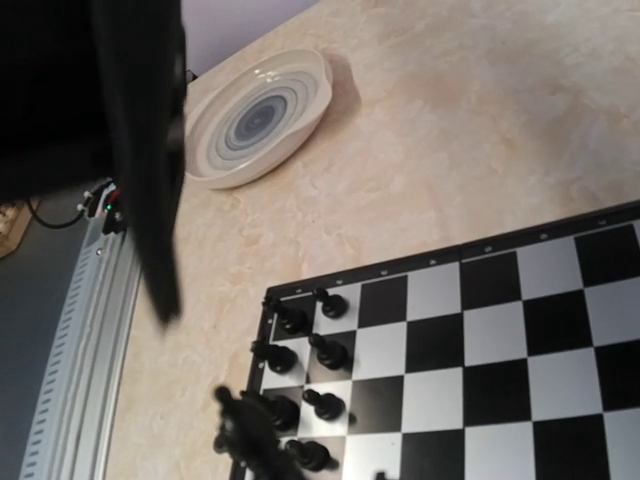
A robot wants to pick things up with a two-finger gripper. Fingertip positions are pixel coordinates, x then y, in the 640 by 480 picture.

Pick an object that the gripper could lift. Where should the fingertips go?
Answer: [[307, 372], [350, 332]]

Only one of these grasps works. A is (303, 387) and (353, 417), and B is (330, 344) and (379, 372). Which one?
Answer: A

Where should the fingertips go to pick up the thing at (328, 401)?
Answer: [[298, 402], [350, 404]]

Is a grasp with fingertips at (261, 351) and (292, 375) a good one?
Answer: Yes

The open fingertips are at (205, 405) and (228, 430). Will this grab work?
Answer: No

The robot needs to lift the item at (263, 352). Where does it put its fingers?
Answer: [[276, 333], [282, 385]]

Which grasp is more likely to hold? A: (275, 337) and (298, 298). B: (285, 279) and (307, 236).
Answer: A

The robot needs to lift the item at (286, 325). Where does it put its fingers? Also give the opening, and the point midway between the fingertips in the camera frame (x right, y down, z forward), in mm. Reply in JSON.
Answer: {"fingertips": [[266, 337], [293, 291]], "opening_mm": 36, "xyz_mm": [-23, 48, 332]}

